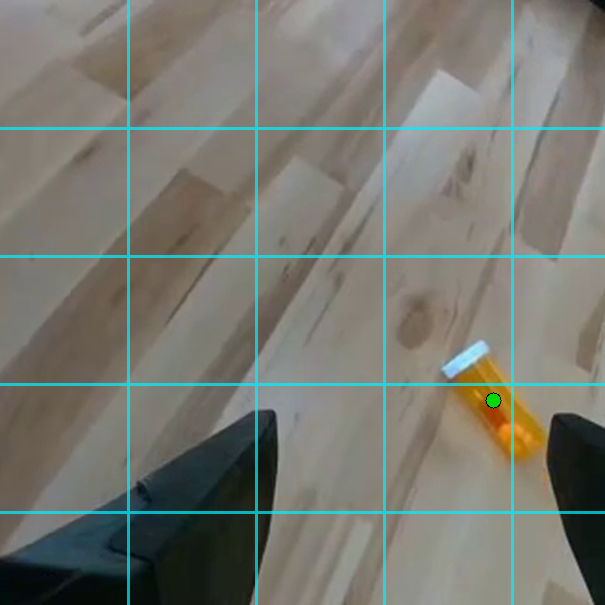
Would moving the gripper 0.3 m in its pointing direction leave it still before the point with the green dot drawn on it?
no
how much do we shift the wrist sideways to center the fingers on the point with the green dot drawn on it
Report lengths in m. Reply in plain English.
Roughly 0.055 m to the right.
